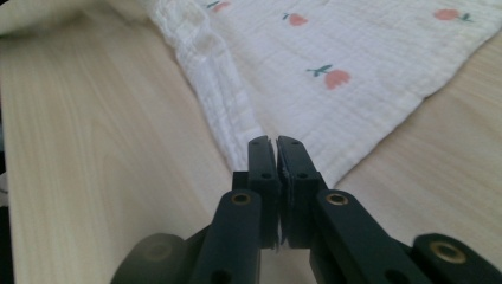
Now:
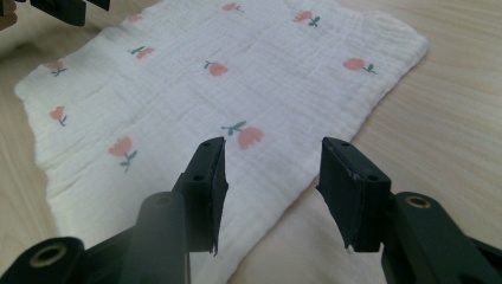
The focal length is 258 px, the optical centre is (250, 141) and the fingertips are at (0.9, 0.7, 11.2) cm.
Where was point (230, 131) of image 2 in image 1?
[315, 73]
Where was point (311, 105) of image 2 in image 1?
[400, 52]
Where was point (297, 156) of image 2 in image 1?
[389, 96]
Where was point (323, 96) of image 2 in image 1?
[413, 43]
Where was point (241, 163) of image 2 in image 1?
[328, 101]
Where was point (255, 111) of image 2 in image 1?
[339, 57]
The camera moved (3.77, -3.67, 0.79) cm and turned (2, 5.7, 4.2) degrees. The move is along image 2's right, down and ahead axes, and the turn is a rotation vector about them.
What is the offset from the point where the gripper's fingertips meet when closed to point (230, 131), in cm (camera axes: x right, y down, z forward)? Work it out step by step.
In image 1: (315, 73)
Lens distortion: small
With the camera's turn undone = (315, 73) rotated by (-2, -5.7, -4.2) degrees = (283, 80)
Disparity in x = 283 - 230 = 53 px
Pixels from centre = 283 - 250 = 33 px
Depth = (focal length · move right - pixels from centre · move ahead) / disparity = (258 · 3.77 - 33 · 0.79) / 53 = (972.66 - 26.07) / 53 = 946.59 / 53 = 17.9 cm
Right of the camera = (x - centre x) · depth / focal length = (230 - 250) · 17.9 / 258 = -1.4 cm
Down from the camera = (y - centre y) · depth / focal length = (131 - 141) · 17.9 / 258 = -0.7 cm
From the fingertips = (right, down, depth) - fingertips = (-1.4, -0.7, 17.9) - (0.9, 0.7, 11.2) = (-2.3, -1.4, 6.7) cm
Between the fingers? no
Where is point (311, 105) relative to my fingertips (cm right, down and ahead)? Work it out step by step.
In image 1: (400, 52)
Lens distortion: small
With the camera's turn undone = (400, 52) rotated by (-2, -5.7, -4.2) degrees = (360, 57)
Disparity in x = 360 - 311 = 49 px
Pixels from centre = 360 - 250 = 110 px
Depth = (focal length · move right - pixels from centre · move ahead) / disparity = (258 · 3.77 - 110 · 0.79) / 49 = (972.66 - 86.9) / 49 = 885.76 / 49 = 18.1 cm
Right of the camera = (x - centre x) · depth / focal length = (311 - 250) · 18.1 / 258 = 4.3 cm
Down from the camera = (y - centre y) · depth / focal length = (105 - 141) · 18.1 / 258 = -2.5 cm
From the fingertips = (right, down, depth) - fingertips = (4.3, -2.5, 18.1) - (0.9, 0.7, 11.2) = (3.4, -3.2, 6.9) cm
Between the fingers? no
